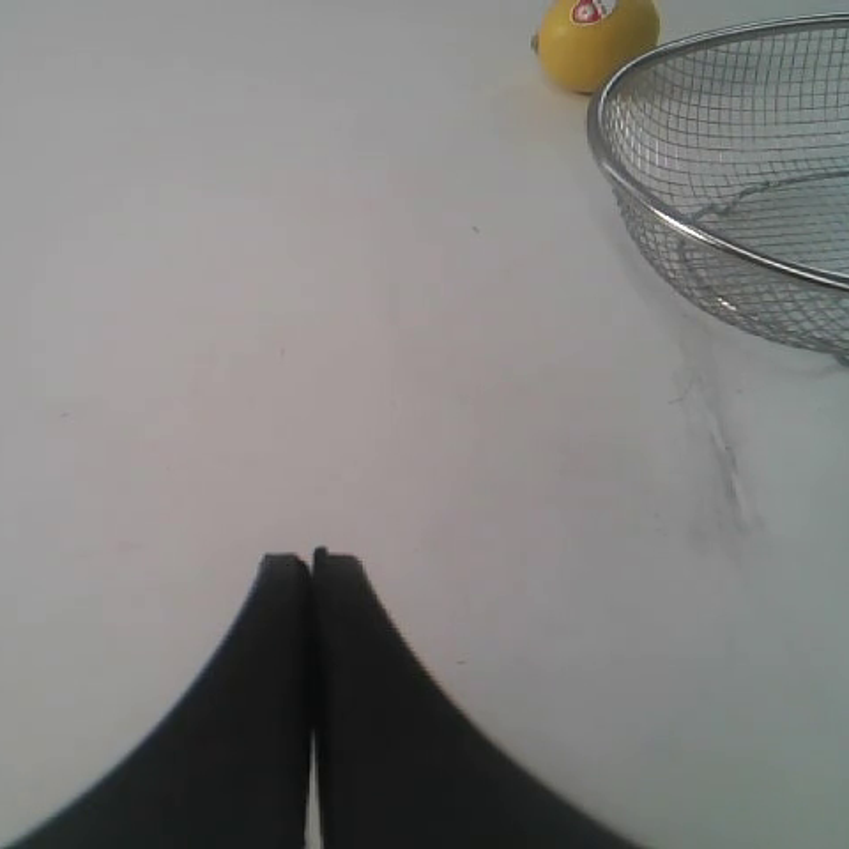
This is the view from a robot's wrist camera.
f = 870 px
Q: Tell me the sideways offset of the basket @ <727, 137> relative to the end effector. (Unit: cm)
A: Maybe 19.1 centimetres to the right.
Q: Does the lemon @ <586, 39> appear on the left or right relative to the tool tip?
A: Right!
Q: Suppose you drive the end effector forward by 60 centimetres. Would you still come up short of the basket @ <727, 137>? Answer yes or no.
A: No.
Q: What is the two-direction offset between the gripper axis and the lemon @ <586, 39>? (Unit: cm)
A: Move 14.8 centimetres to the right and 8.0 centimetres up.
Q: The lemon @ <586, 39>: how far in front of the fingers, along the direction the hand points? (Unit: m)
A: That'd be 0.390 metres.
